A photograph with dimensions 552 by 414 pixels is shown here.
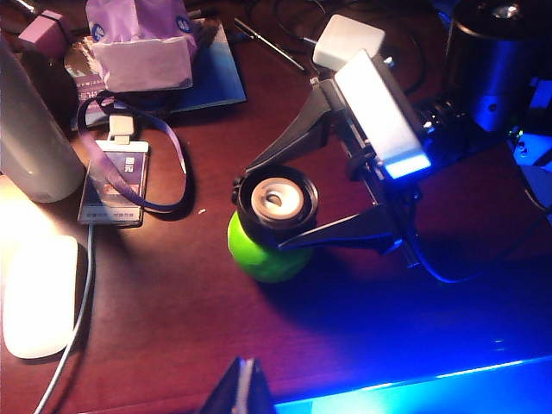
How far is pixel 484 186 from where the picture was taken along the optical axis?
17.98 inches

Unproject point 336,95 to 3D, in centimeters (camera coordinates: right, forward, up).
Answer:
(3.9, 28.9, 8.3)

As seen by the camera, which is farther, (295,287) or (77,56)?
(77,56)

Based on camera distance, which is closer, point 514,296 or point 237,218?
point 237,218

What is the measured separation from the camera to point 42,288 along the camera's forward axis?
14.06 inches

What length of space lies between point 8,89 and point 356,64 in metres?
0.264

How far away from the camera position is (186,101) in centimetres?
48.6

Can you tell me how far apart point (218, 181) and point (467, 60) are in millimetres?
275

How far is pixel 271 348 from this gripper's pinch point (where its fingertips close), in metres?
0.275

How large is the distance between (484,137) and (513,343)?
20.7cm

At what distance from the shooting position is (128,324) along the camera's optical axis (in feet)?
1.174

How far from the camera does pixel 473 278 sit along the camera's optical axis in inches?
15.75

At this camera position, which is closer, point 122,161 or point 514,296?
point 514,296

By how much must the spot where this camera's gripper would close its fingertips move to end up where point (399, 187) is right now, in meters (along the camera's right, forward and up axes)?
(0.094, 0.189, 0.053)

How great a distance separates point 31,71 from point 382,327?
1.547ft

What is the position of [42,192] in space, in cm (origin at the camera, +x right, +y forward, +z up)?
(-24.3, 39.7, 1.5)

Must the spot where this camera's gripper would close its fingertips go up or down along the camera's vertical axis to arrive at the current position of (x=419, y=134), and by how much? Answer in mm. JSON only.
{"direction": "up", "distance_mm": 82}

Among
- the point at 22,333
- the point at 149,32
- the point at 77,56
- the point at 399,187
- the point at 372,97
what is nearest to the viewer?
the point at 372,97

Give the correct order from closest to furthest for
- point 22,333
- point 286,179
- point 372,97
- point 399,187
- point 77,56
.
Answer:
1. point 372,97
2. point 399,187
3. point 286,179
4. point 22,333
5. point 77,56

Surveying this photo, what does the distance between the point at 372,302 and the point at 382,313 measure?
0.014 metres

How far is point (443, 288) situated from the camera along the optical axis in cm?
39.3

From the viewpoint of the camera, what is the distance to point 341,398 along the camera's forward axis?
33.9 cm

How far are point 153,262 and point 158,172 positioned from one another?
11.0 centimetres

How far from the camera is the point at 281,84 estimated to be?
0.520 metres

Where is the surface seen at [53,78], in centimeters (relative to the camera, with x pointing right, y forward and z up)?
(-26.6, 45.5, 14.9)

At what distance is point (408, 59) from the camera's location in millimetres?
557

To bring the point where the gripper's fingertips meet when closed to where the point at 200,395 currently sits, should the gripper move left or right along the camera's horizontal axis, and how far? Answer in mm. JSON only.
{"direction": "left", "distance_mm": 61}
